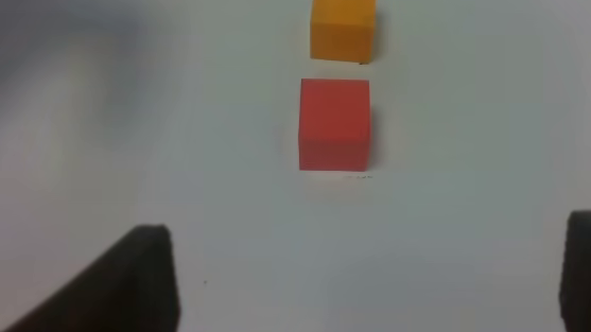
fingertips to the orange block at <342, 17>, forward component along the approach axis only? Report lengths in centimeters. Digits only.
29.2

